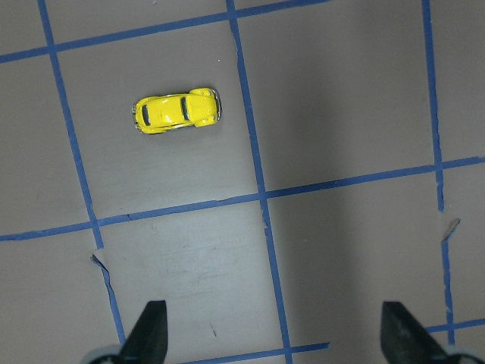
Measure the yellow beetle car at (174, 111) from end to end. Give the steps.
Physical size ≈ 11.3 cm
Edge pixels: (134, 119), (219, 104)
Size in the image = √((219 - 134)² + (119 - 104)²) = 86 px
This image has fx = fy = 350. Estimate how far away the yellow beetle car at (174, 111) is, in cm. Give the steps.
Depth = focal length × physical size / size in the image = 350 × 11.3 / 86 = 46.0 cm
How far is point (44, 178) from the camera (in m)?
0.489
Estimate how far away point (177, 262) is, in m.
0.506
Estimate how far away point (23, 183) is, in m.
0.491
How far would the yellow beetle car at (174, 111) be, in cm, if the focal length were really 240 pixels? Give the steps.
Depth = focal length × physical size / size in the image = 240 × 11.3 / 86 = 31.5 cm
